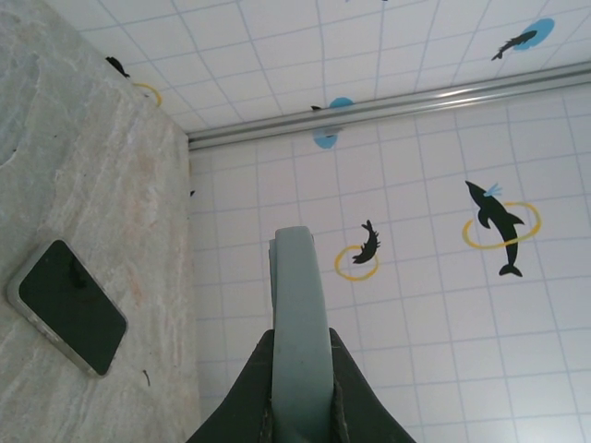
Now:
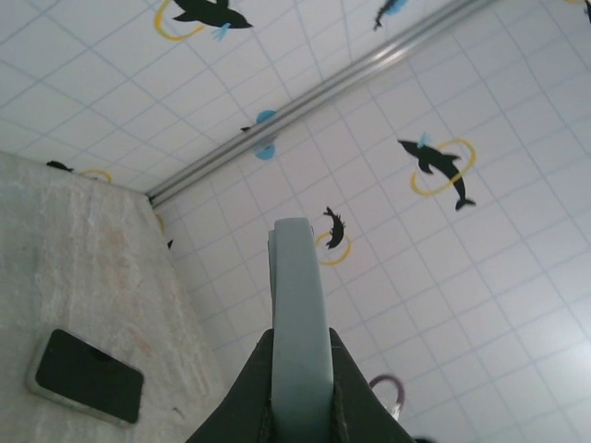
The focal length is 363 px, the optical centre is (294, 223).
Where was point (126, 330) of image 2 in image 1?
[124, 268]
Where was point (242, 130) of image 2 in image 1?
[312, 108]
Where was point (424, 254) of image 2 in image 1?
[449, 306]
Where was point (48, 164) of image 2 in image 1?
[107, 59]
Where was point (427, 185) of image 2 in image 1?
[478, 238]
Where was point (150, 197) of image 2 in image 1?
[190, 139]
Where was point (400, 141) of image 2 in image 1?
[468, 183]
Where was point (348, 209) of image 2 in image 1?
[389, 230]
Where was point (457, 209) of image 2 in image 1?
[500, 274]
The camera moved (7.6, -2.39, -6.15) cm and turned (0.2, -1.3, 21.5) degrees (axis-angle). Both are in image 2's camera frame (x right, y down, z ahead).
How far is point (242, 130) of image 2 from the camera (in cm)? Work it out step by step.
In image 1: (312, 108)
Lens distortion: small
Corrected for the turn = (312, 108) rotated by (-0.2, 1.3, -21.5) degrees = (277, 109)
Shift in x = 277 - 242 = 35 px
Pixels from centre = 277 - 294 = -17 px
Depth = (focal length · move right - pixels from centre · move ahead) / shift = (363 · 7.6 - (-17) · (-6.15)) / 35 = (2758.8 - 104.55) / 35 = 2654.25 / 35 = 75.8 cm
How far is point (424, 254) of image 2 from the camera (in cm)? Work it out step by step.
In image 1: (449, 306)
Lens distortion: small
Corrected for the turn = (449, 306) rotated by (-0.2, 1.3, -21.5) degrees = (479, 243)
Shift in x = 479 - 424 = 55 px
Pixels from centre = 479 - 294 = 185 px
Depth = (focal length · move right - pixels from centre · move ahead) / shift = (363 · 7.6 - 185 · (-6.15)) / 55 = (2758.8 - (-1137.75)) / 55 = 3896.55 / 55 = 70.8 cm
